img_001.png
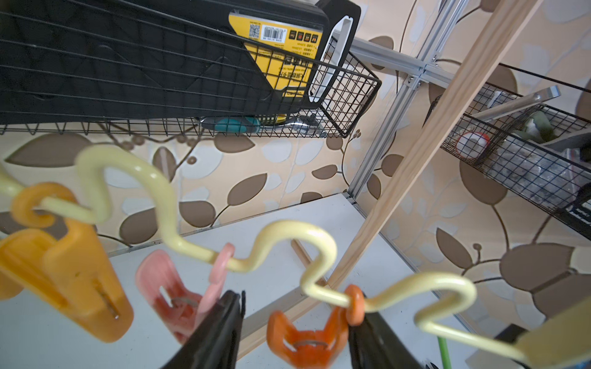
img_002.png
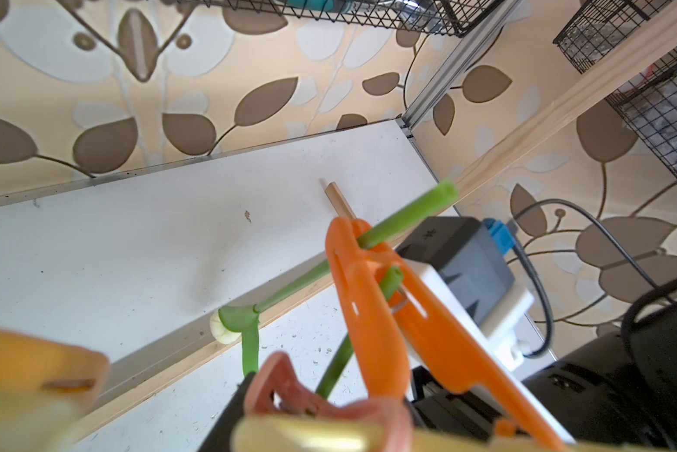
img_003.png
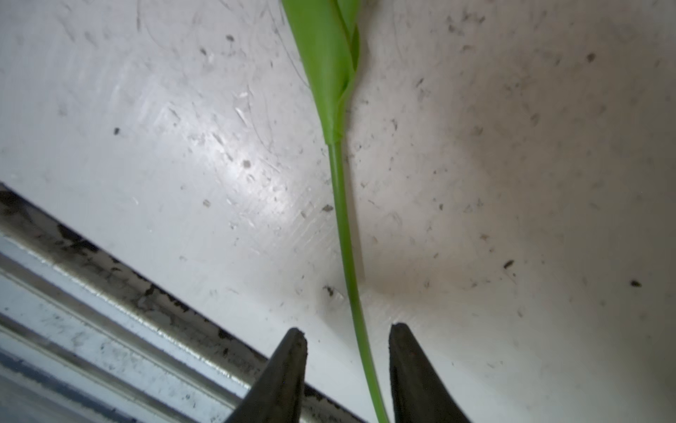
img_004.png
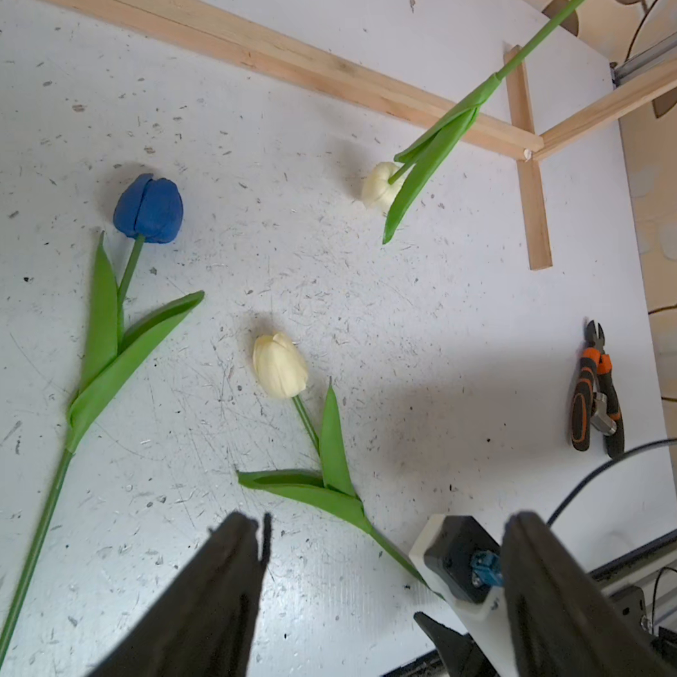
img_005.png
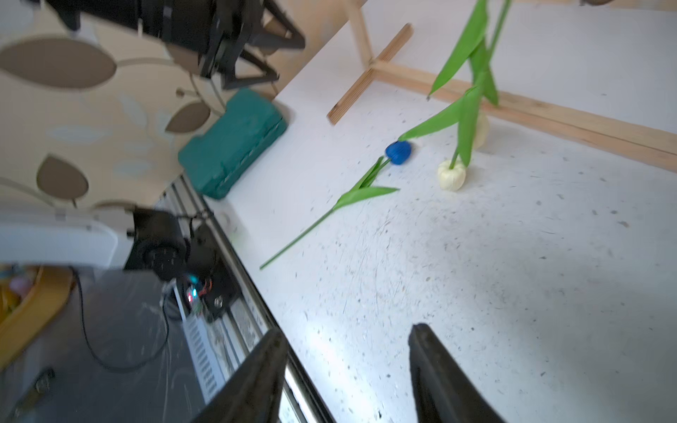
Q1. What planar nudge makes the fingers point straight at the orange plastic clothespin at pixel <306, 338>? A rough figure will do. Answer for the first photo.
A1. Correction is 1 centimetre right and 2 centimetres down.

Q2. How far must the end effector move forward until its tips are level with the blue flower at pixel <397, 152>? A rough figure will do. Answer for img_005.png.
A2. Roughly 31 centimetres.

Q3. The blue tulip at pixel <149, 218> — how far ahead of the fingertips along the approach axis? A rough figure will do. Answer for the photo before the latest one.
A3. 20 centimetres in the pointing direction.

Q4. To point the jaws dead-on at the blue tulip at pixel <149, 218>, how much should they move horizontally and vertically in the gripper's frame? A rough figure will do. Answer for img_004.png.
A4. Slide 15 centimetres left and 0 centimetres up.

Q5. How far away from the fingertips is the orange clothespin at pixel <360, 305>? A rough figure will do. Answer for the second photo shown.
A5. I'd put it at 3 centimetres.

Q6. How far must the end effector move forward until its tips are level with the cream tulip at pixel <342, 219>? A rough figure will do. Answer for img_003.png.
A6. It's 2 centimetres.

